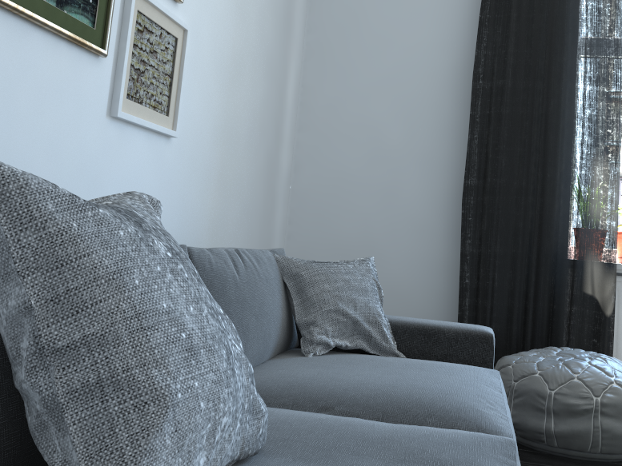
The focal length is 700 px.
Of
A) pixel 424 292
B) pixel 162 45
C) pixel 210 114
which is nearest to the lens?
pixel 162 45

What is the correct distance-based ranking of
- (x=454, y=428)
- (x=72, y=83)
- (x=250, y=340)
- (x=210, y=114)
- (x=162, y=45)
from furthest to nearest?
(x=210, y=114)
(x=162, y=45)
(x=250, y=340)
(x=72, y=83)
(x=454, y=428)

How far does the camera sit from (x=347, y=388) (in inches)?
74.7

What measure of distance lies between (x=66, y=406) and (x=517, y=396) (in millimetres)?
2373

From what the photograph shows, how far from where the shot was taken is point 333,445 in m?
1.39

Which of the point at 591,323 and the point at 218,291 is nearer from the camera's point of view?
the point at 218,291

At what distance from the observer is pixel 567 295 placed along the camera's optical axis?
11.7 ft

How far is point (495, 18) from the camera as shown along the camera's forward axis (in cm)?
371

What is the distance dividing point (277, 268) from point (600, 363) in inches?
55.9

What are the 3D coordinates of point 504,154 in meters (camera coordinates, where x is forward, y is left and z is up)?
(3.67, -1.02, 0.41)

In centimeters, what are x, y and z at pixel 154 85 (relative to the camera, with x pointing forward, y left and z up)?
(230, 51, 49)

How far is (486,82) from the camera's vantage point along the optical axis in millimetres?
3719

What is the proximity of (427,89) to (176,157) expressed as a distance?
1881 mm

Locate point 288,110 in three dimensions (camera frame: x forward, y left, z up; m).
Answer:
(3.90, 0.13, 0.68)

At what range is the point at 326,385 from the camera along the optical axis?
6.30ft

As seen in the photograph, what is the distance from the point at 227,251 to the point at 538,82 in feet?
7.48

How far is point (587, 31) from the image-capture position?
142 inches

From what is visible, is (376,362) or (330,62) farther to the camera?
(330,62)

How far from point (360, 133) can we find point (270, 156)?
2.09 ft

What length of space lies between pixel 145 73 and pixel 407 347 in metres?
1.35

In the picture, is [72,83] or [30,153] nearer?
[30,153]

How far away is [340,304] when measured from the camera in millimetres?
2482

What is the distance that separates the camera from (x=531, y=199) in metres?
3.65
